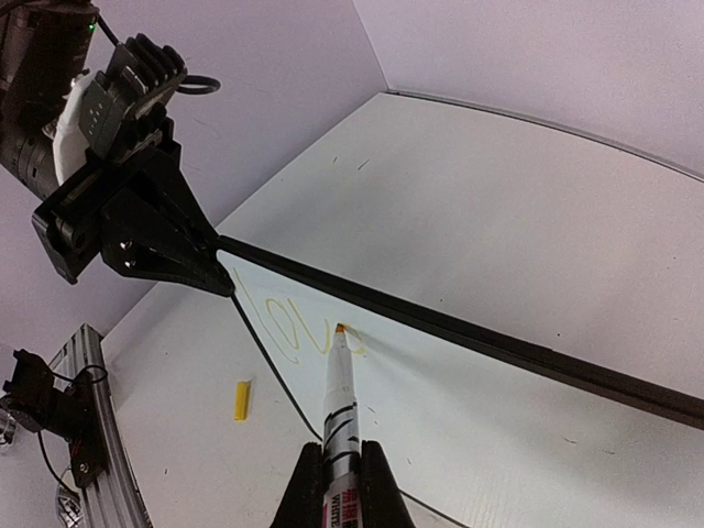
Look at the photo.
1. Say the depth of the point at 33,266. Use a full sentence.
As far as I can tell, the point at 33,266 is 472mm from the camera.
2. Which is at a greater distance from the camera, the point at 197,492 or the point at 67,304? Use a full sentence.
For the point at 197,492 versus the point at 67,304, the deeper object is the point at 67,304.
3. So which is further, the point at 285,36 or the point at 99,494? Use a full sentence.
Between the point at 285,36 and the point at 99,494, the greater distance from the camera belongs to the point at 285,36.
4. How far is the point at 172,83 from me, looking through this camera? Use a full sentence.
The depth of the point at 172,83 is 124mm.
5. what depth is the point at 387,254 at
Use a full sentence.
The range from the camera to the point at 387,254 is 430mm.
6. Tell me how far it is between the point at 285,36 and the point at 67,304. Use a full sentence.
A string stretched from the point at 285,36 to the point at 67,304 would measure 593mm.
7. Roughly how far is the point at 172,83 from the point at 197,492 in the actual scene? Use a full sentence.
The distance from the point at 172,83 to the point at 197,492 is 376mm.
